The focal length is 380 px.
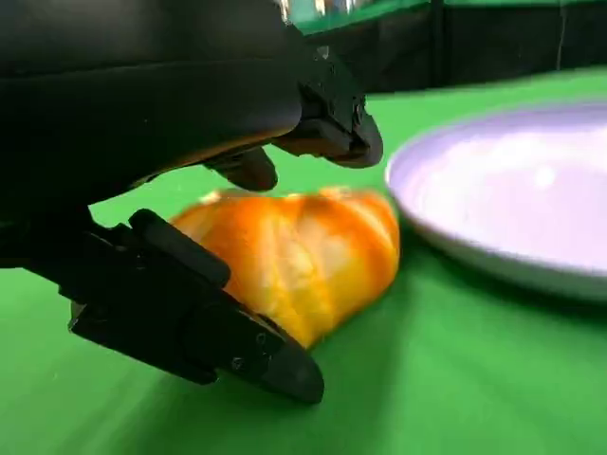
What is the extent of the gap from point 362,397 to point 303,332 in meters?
0.027

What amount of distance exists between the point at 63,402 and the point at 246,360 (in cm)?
9.4

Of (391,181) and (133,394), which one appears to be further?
(391,181)

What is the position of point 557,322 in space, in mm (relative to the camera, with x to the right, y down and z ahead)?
(83, 31, 123)

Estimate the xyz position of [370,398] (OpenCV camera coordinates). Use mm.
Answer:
(19, 52, 113)

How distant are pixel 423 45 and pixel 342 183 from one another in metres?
0.679

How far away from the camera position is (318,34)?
85.7 centimetres

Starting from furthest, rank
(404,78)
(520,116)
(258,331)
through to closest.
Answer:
1. (404,78)
2. (520,116)
3. (258,331)

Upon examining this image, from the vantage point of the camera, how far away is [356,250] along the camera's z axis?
13.3 centimetres

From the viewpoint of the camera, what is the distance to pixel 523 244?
6.43 inches

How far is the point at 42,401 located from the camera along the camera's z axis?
0.462 ft

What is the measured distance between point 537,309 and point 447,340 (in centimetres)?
3.5

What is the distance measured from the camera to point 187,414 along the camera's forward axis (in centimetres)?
12.2

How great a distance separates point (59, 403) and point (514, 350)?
162 millimetres

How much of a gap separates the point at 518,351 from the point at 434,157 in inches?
6.14

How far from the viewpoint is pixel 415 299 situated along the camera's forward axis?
0.148 m

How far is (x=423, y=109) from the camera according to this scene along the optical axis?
0.438 metres

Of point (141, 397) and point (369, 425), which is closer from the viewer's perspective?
point (369, 425)

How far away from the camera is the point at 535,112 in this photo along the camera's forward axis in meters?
0.259

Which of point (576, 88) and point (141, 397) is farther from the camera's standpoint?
point (576, 88)

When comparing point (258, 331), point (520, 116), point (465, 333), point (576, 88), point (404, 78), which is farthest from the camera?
point (404, 78)

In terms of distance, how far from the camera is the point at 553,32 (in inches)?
29.07

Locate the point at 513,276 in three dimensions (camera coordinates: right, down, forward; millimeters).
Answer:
(70, 16, 128)
